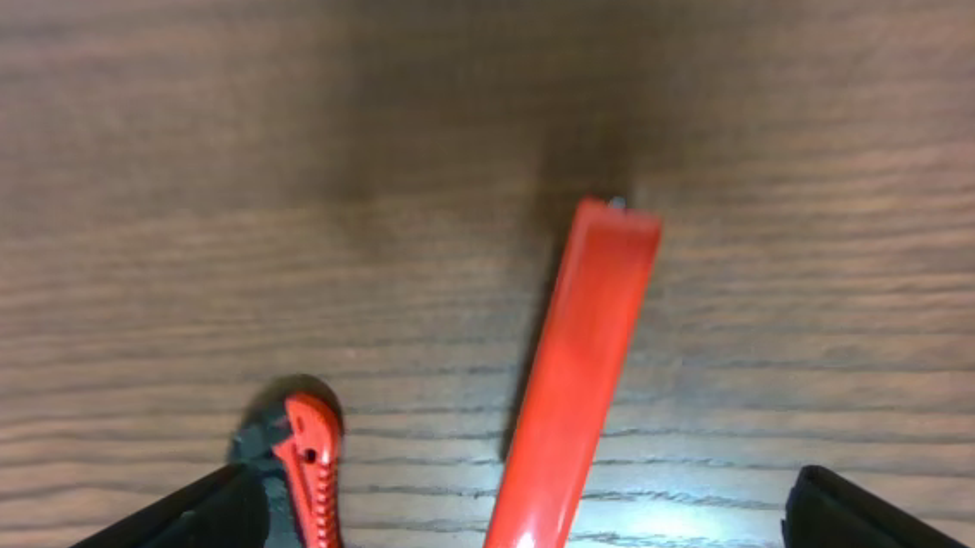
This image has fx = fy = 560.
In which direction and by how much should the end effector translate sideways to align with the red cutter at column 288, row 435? left by 7.1 cm
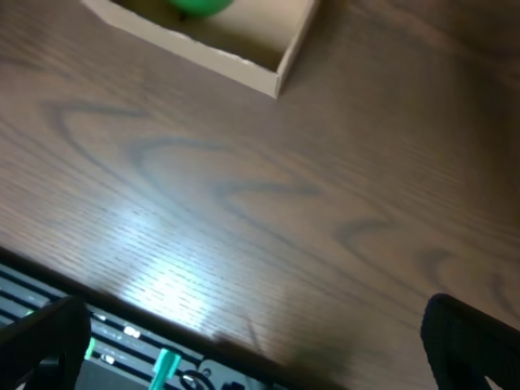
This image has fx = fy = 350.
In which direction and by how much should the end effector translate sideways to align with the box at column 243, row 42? left by 1.3 cm
